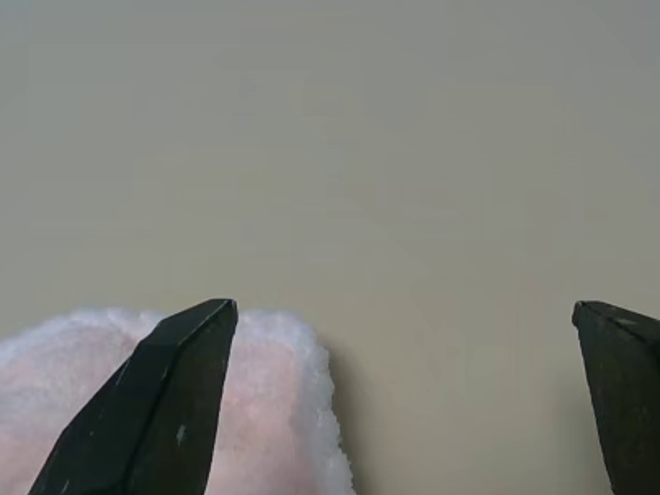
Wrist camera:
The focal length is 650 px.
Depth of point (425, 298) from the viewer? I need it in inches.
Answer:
7.7 in.
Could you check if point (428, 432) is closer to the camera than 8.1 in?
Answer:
Yes.
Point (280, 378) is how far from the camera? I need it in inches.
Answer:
6.5 in.
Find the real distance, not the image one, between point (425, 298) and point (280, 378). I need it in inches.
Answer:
2.1 in.
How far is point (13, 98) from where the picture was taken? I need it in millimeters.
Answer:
299 mm.
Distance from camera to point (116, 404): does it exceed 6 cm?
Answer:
Yes.
